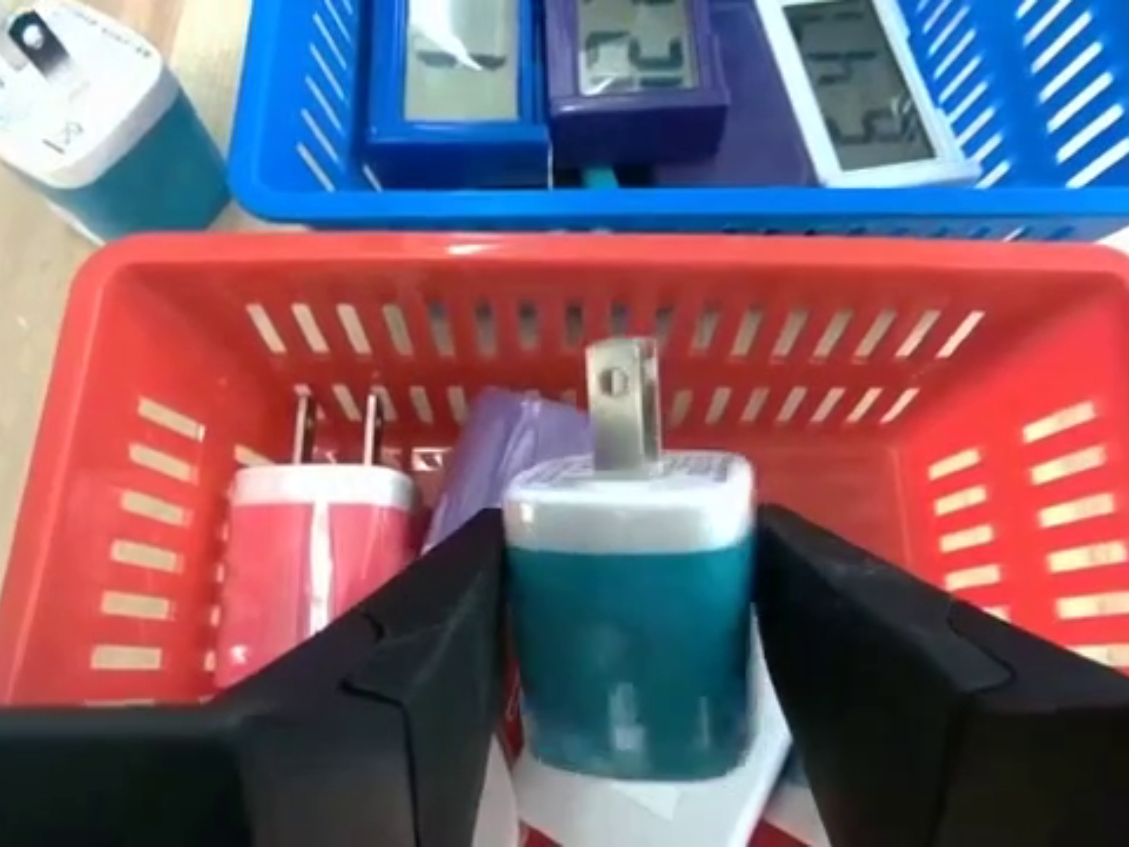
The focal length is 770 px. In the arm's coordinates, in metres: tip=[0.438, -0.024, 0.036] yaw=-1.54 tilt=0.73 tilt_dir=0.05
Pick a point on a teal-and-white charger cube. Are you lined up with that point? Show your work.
Teal-and-white charger cube: pixel (629, 598)
Going straight down, the gripper lands at: (646, 547)
Gap right in the picture ≈ -0.004 m
Gap up in the picture ≈ -0.010 m
Picture right, in the arm's axes = (cos(yaw), sin(yaw)) = (cos(-1.54), sin(-1.54)) = (0.031, -1.000)
Picture up, in the arm's axes = (-sin(yaw), cos(yaw)) = (1.000, 0.031)
Move = gap right × picture right + gap up × picture up = -0.004 × (0.031, -1.000) + (-0.010) × (1.000, 0.031) = (-0.010, 0.004) m
Goal = tip + move = (0.438, -0.024) + (-0.010, 0.004) = (0.428, -0.020) m
Distance to move = √((-0.010)² + 0.004²) = 0.011 m
Lined up (within 0.02 m)? 0.011 < 0.02, so yes
